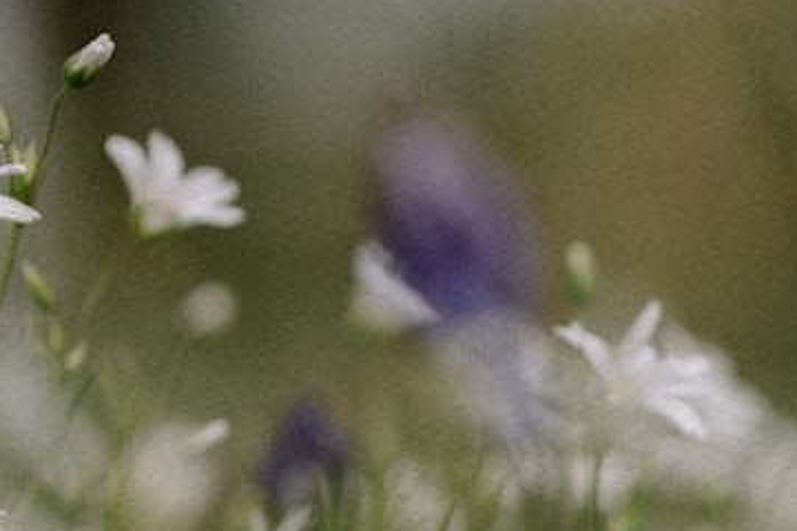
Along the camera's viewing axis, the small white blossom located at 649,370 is 36.6 centimeters out.
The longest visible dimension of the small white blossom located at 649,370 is 2.3 centimeters.
